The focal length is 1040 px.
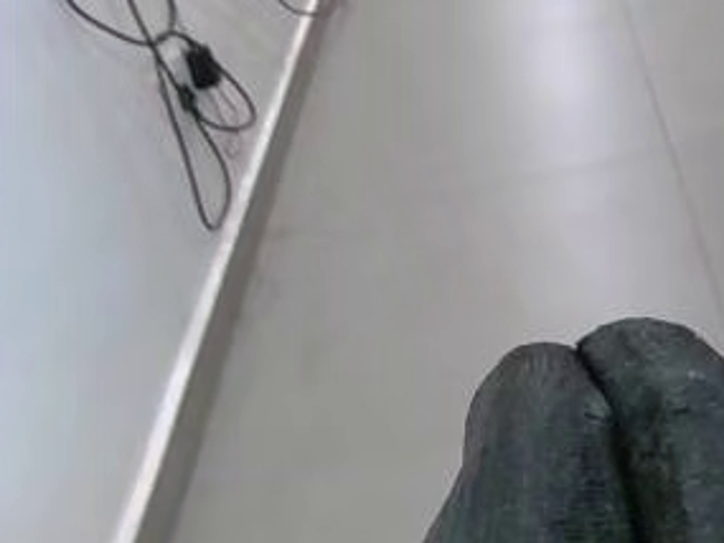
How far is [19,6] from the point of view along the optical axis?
1.103 m

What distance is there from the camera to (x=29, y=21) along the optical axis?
43.84 inches

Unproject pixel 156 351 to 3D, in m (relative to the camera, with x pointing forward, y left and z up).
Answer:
(1.250, 0.231, -0.092)

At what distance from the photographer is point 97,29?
1.249m

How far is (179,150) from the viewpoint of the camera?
1399 mm

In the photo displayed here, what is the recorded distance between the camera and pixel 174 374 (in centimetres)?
127.4

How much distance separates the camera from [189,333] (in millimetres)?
1329

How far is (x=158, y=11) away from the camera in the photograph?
1407mm

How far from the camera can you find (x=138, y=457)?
46.20 inches

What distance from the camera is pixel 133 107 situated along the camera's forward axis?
1.297 metres
